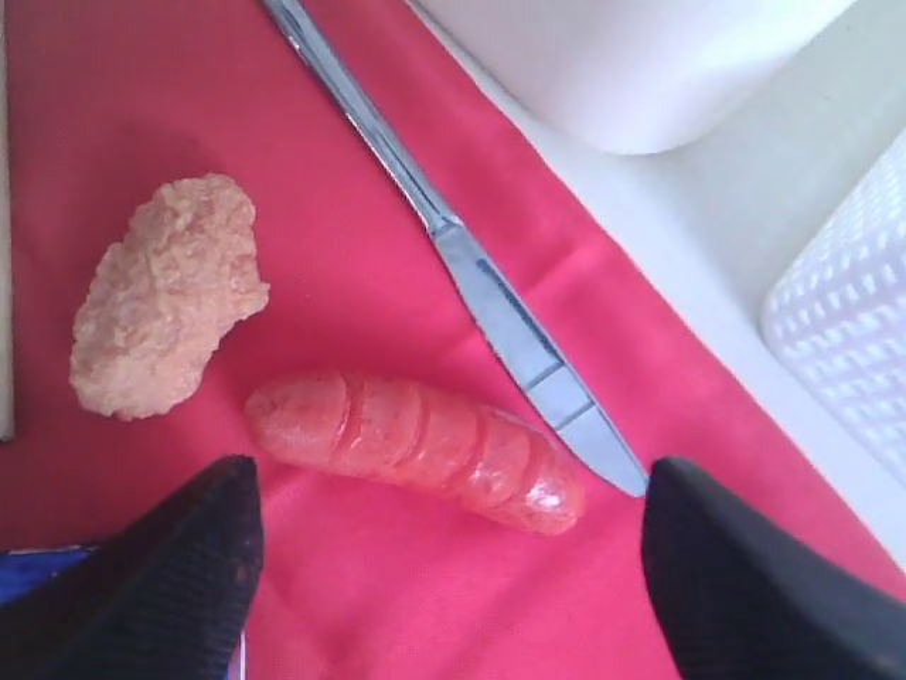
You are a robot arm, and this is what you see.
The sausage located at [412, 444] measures 0.027 meters across.
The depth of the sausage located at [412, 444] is 0.178 meters.
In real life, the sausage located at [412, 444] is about 0.094 meters long.
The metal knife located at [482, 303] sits 0.214 meters from the camera.
